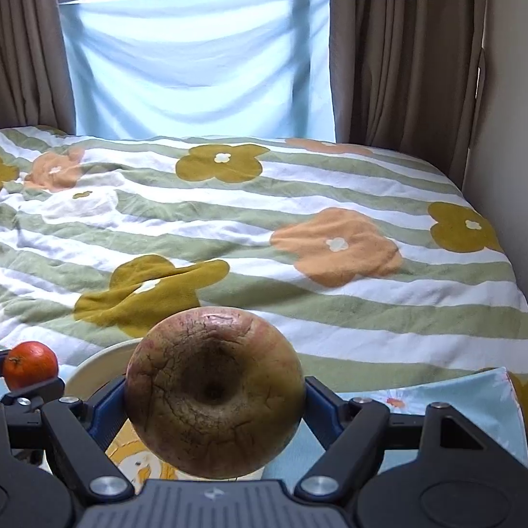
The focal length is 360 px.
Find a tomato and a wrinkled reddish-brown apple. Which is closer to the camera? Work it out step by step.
Tomato: at (30, 364), depth ≈ 20.2 cm
Wrinkled reddish-brown apple: at (214, 382), depth ≈ 11.3 cm
Comparison: 11.3 < 20.2
Closer: wrinkled reddish-brown apple
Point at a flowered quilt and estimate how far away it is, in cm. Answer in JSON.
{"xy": [11, 236], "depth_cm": 90.1}
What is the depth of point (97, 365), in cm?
33.4
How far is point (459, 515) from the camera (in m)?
0.041
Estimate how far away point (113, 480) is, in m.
0.059
